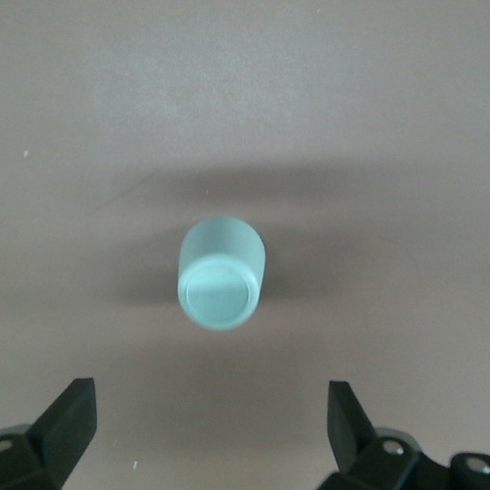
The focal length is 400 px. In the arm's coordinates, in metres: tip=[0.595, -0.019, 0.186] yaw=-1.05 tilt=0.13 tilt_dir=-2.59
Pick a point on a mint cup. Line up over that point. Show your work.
Mint cup: pixel (223, 250)
Spot straight below the gripper: (224, 294)
Offset right in the image ≈ 0.000 m
Offset up in the image ≈ 0.028 m
Image right, in the arm's axes = (cos(yaw), sin(yaw)) = (cos(-1.05), sin(-1.05)) = (0.498, -0.867)
Image up, in the arm's axes = (-sin(yaw), cos(yaw)) = (0.867, 0.498)
Move = offset right · image right + offset up · image up = 0.000 · (0.498, -0.867) + 0.028 · (0.867, 0.498) = (0.024, 0.014) m
New position = tip + move = (0.595, -0.019) + (0.024, 0.014) = (0.619, -0.005) m
Distance to move = √(0.024² + 0.014²) = 0.028 m
Already lined up (within 0.02 m)? 0.028 ≥ 0.02, so no
